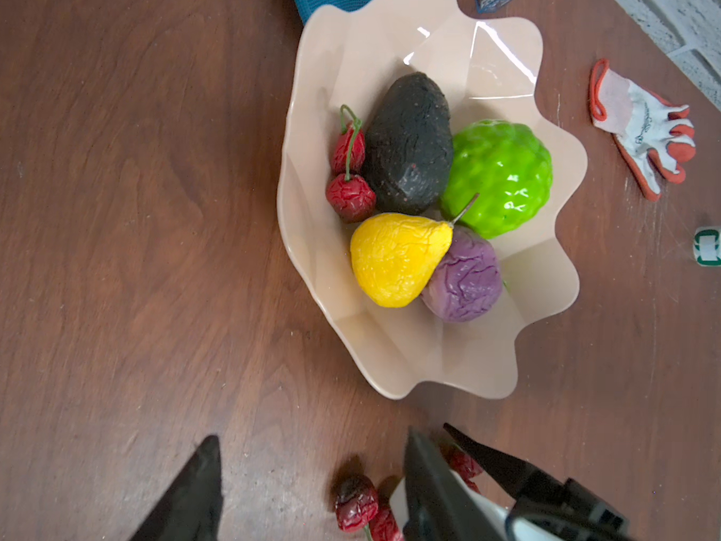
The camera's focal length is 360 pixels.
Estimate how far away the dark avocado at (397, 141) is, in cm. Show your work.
Real size: about 5.5 cm
Edge pixels: (365, 139), (453, 147)
Size in pixels = sqrt((453 - 365)^2 + (147 - 139)^2) = 88 px
Depth = focal length * real size / size in pixels = 360 * 5.5 / 88 = 22.5 cm
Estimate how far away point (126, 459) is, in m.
0.196
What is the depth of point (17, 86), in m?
0.181
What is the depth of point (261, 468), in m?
0.229
